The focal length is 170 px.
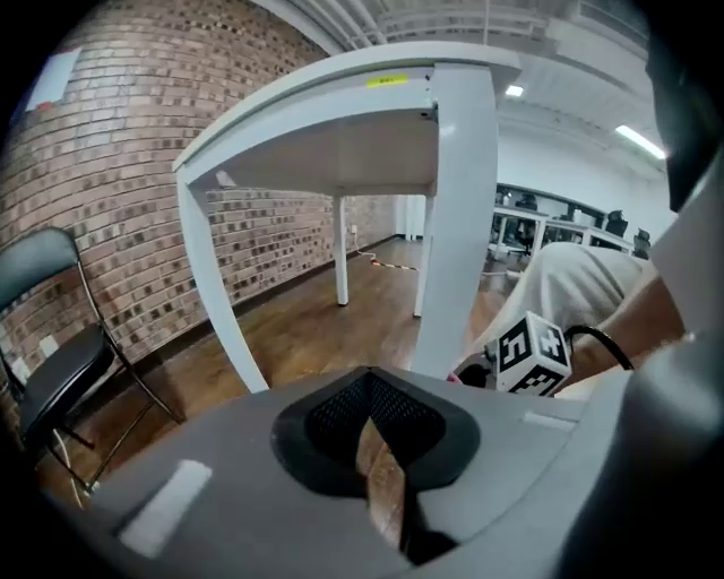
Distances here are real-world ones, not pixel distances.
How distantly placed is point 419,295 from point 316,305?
67.9 centimetres

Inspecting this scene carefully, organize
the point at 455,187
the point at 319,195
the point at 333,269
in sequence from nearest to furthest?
the point at 455,187 → the point at 319,195 → the point at 333,269

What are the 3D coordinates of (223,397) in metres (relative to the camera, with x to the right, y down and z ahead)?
(-0.554, 0.447, 0.476)

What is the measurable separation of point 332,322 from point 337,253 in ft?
1.354

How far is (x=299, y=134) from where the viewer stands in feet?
0.488

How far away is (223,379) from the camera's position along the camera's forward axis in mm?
551

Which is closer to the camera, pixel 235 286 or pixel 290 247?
pixel 235 286

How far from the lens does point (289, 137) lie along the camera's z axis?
0.506 ft

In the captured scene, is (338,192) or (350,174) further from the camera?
(338,192)

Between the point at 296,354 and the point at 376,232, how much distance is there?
95.78 inches

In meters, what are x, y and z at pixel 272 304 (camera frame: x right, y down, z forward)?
(-0.674, 0.155, 1.139)

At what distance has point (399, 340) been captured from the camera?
32.65 inches

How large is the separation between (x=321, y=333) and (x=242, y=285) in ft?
2.071

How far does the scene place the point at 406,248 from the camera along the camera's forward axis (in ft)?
9.258

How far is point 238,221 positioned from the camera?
0.866 meters

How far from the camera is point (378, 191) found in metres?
0.804

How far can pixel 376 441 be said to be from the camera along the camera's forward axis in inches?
15.93
